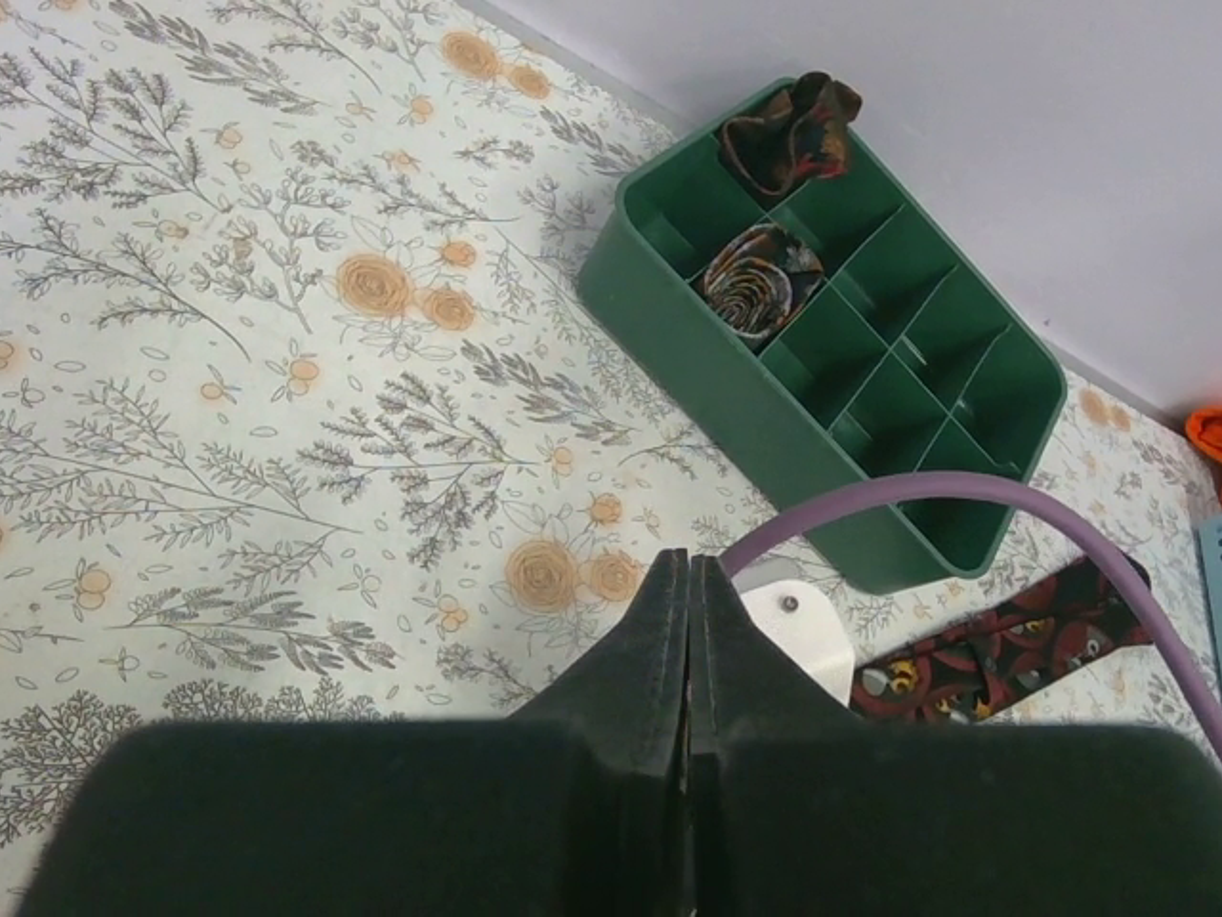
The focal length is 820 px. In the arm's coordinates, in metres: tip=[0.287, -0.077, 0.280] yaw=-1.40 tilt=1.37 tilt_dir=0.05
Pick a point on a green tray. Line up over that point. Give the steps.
Green tray: at (907, 377)
Spot straight below the gripper: (393, 752)
Gap right in the image ≈ 0.273 m
Gap up in the image ≈ 0.245 m
Image right, in the arm's axes = (cos(yaw), sin(yaw)) = (cos(-1.40), sin(-1.40)) = (0.170, -0.985)
Image up, in the arm's axes = (-sin(yaw), cos(yaw)) = (0.985, 0.170)
Move = gap right × image right + gap up × image up = 0.273 × (0.170, -0.985) + 0.245 × (0.985, 0.170) = (0.288, -0.227) m
Goal = tip + move = (0.287, -0.077) + (0.288, -0.227) = (0.575, -0.304) m
Distance to move = √(0.288² + (-0.227)²) = 0.367 m
Already lined up (within 0.02 m)? 0.367 ≥ 0.02, so no
